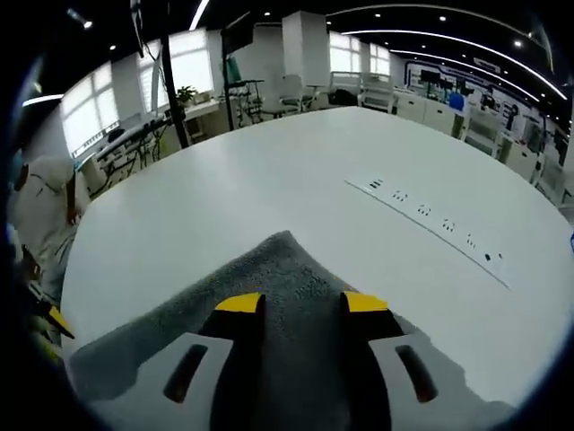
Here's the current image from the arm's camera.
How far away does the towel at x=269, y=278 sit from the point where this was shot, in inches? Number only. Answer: 6.3
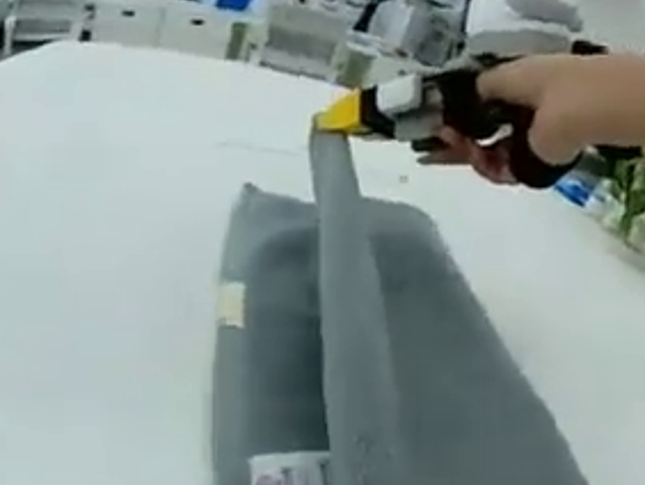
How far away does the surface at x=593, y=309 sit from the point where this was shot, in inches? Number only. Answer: 18.1
